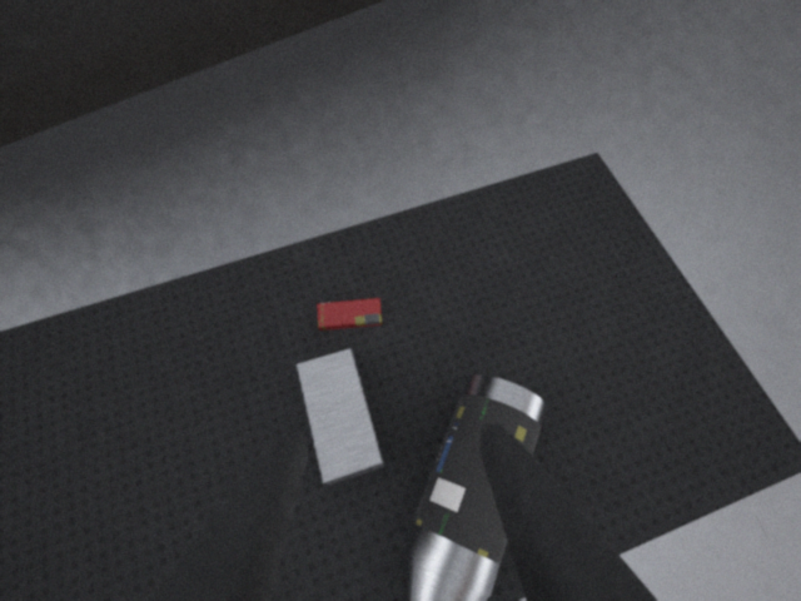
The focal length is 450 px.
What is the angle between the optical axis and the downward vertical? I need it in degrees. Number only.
24

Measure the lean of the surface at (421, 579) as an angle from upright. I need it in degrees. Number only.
48

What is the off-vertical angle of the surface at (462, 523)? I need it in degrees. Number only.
83

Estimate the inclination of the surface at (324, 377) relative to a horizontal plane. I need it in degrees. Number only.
0

